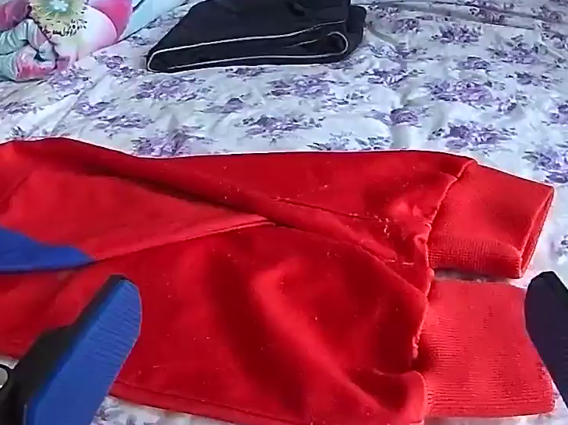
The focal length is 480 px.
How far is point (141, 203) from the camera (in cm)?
28.6
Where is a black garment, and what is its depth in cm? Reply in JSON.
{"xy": [285, 22], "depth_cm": 61.8}
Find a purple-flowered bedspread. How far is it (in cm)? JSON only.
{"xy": [502, 53], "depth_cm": 56.0}
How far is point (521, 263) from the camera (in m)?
0.230
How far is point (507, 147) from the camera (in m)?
0.352
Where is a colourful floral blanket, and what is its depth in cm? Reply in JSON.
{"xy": [26, 29], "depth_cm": 53.3}
